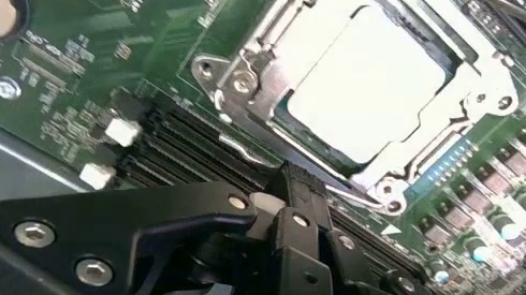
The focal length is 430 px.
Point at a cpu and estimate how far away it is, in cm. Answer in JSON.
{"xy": [368, 82], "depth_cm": 14.4}
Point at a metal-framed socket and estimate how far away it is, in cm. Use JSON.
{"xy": [246, 54], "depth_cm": 14.2}
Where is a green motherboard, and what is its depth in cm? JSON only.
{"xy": [73, 54], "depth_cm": 14.4}
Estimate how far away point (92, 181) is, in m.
0.151
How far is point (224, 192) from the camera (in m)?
0.118
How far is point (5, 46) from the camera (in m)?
0.142
